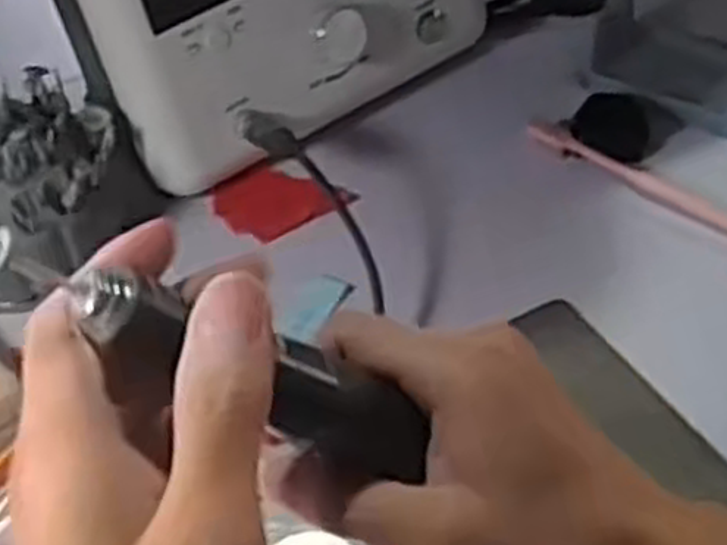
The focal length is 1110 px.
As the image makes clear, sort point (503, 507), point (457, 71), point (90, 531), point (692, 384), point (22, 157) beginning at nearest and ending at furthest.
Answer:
point (90, 531) → point (503, 507) → point (22, 157) → point (692, 384) → point (457, 71)

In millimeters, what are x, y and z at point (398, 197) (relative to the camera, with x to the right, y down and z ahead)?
(18, -38, 570)

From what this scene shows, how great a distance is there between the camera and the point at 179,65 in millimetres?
532

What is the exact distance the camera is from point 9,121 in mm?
500

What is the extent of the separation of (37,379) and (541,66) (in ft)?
1.426

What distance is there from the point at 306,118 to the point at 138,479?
1.199 ft

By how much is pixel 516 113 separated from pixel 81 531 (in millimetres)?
419

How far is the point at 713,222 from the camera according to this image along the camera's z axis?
54.3 centimetres

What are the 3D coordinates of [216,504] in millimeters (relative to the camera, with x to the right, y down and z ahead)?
(-31, 48, 231)

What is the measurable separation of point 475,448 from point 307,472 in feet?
0.171

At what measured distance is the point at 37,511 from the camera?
0.775 ft

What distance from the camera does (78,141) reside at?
1.713 feet

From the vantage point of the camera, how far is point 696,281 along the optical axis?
54.5 centimetres

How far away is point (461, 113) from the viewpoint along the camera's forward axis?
607mm

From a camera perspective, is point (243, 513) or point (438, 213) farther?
point (438, 213)

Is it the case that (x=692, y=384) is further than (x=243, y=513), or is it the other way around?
(x=692, y=384)

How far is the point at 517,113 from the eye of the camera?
0.600m

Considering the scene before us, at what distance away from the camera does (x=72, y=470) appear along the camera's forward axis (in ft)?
0.781

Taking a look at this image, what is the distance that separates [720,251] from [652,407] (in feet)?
0.350

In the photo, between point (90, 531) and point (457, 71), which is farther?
point (457, 71)

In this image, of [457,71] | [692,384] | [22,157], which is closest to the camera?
[22,157]

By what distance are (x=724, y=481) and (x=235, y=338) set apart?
27.7 centimetres

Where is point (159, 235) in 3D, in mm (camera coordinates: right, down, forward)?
(-55, -10, 300)
